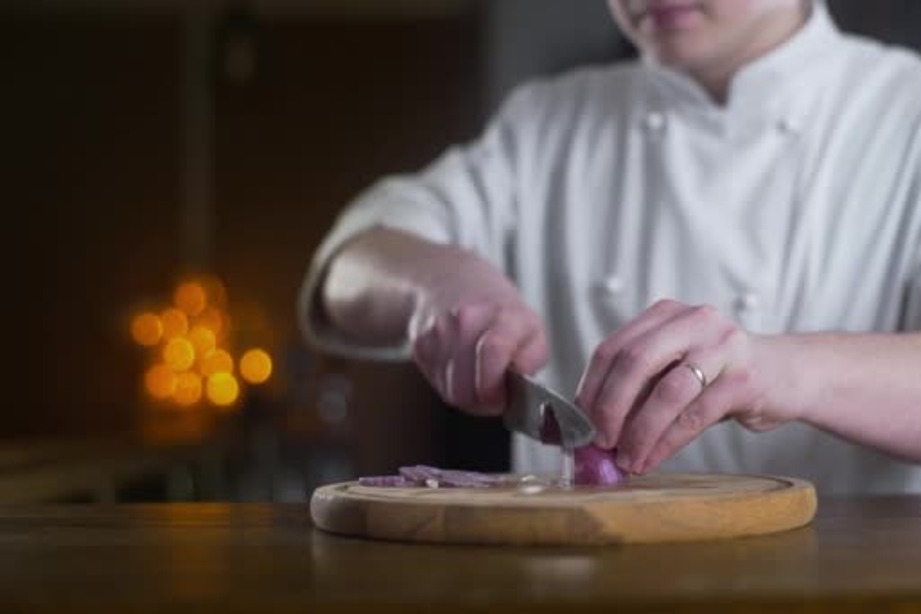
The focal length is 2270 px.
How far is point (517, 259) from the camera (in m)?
2.234
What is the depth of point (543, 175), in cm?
224.4
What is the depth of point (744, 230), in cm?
207.6
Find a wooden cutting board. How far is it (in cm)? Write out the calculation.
Location: (570, 510)
Edges: (311, 517), (814, 507)
Apparent size = √((814 − 311)² + (517 − 507)²) = 503 px
Real size ≈ 29.9 cm
Depth = focal length × real size ÷ apparent size = 2270 × 29.9 ÷ 503 = 134.9 cm
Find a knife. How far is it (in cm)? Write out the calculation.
Location: (544, 413)
Edges: (507, 385), (589, 442)
Apparent size = √((589 − 507)² + (442 − 385)²) = 100 px
Real size ≈ 6.7 cm
Depth = focal length × real size ÷ apparent size = 2270 × 6.7 ÷ 100 = 152.1 cm
